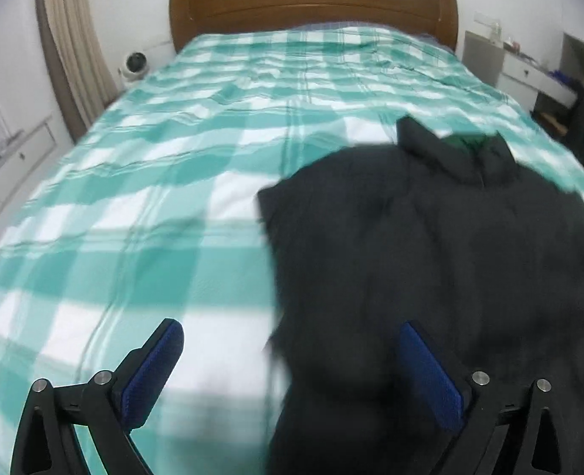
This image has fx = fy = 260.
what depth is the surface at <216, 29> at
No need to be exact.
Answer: About 124 centimeters
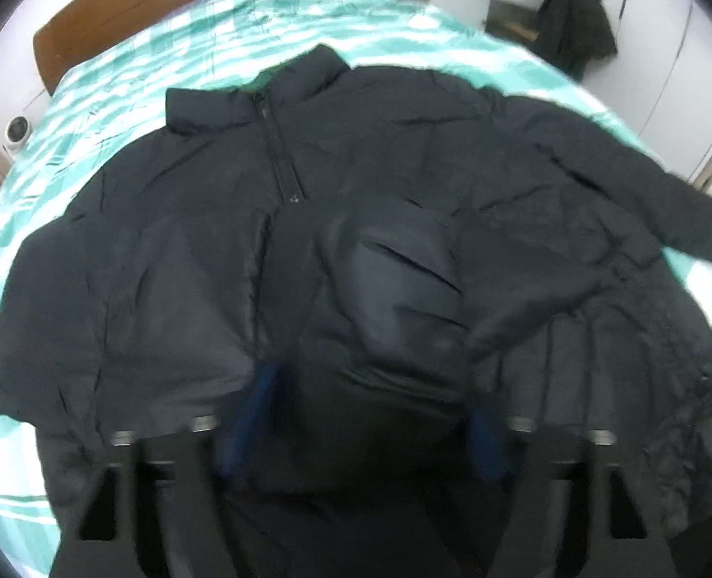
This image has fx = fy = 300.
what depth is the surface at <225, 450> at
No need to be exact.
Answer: About 6 centimeters
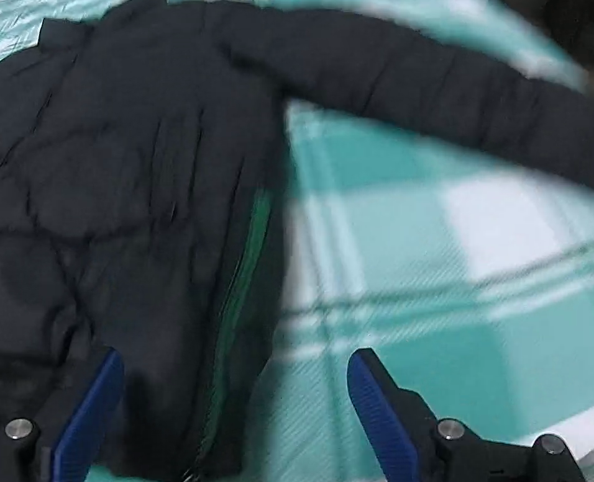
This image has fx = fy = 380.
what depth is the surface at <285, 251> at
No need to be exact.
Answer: About 26 centimeters
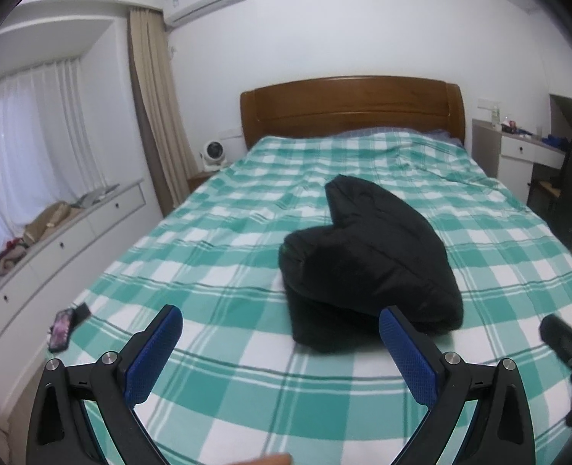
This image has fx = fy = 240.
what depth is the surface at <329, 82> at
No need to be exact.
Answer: About 162 centimeters
